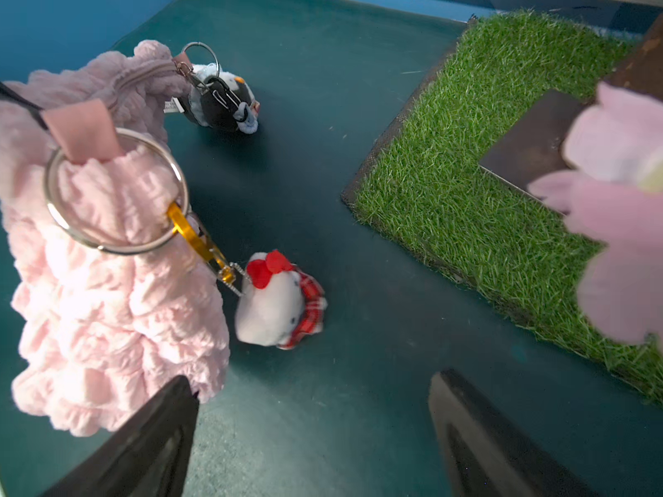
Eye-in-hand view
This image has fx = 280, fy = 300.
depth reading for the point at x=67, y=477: 5.8 cm
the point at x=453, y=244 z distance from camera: 26.8 cm
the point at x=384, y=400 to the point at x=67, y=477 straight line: 20.8 cm
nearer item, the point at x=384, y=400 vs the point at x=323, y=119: The point at x=384, y=400
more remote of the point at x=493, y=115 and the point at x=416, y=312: The point at x=493, y=115
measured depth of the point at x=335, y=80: 40.0 cm
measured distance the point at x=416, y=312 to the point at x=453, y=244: 6.8 cm
